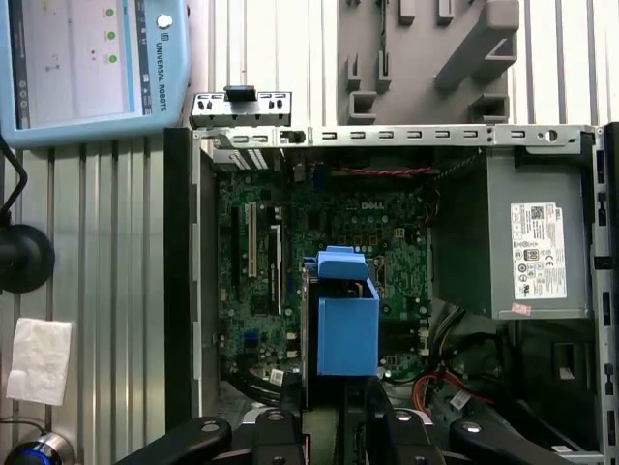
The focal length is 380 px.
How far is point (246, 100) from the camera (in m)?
0.339
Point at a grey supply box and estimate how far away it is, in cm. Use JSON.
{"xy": [527, 243], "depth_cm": 30.7}
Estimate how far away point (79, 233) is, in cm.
46.4
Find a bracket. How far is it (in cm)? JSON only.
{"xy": [347, 330], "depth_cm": 12.6}
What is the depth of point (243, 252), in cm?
44.1
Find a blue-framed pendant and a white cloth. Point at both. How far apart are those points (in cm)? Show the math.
Blue-framed pendant: pixel (88, 68), depth ≈ 44.3 cm
White cloth: pixel (39, 361), depth ≈ 45.4 cm
Offset in the image plane ≈ 35.3 cm
Depth offset = 45.4 - 44.3 = 1.1 cm
Distance = √(offset in the image plane² + depth offset²) = √(35.3² + 1.1²) = 35.3 cm
